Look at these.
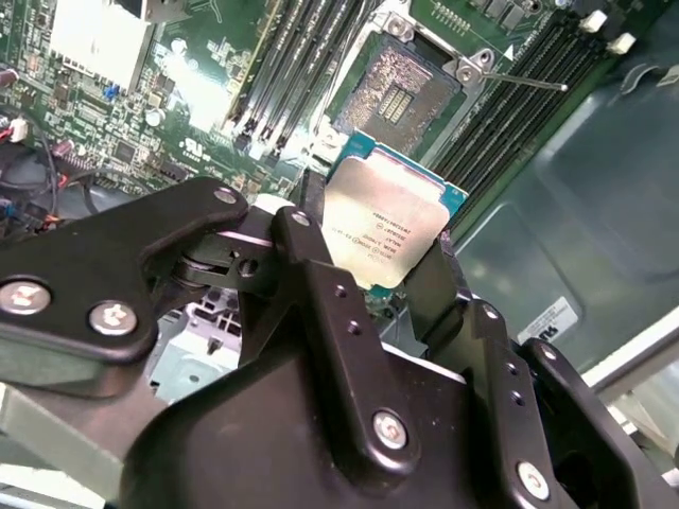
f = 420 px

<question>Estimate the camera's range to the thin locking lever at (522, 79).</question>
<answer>I'd estimate 22.2 cm.</answer>
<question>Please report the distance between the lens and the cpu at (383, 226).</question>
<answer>About 14.6 cm.</answer>
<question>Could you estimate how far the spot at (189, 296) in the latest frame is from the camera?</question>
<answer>Around 10.1 cm.</answer>
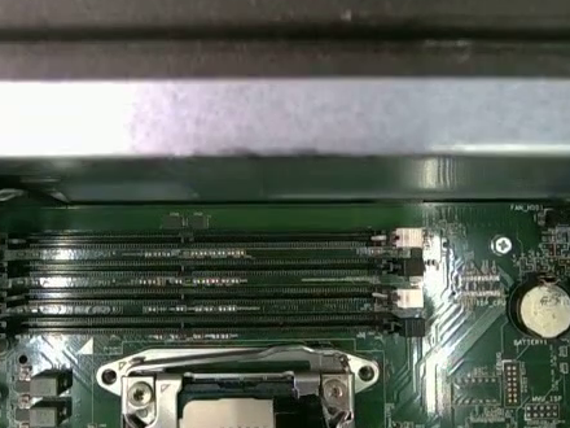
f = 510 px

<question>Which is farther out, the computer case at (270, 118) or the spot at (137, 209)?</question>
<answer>The spot at (137, 209) is farther.</answer>
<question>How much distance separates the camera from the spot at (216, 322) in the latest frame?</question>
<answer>Looks like 18.6 cm.</answer>
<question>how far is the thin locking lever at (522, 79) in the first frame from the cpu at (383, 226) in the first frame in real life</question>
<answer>Around 14.0 cm, point to point.</answer>
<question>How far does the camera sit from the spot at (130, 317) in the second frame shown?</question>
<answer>The spot at (130, 317) in the second frame shown sits about 18.5 cm away.</answer>
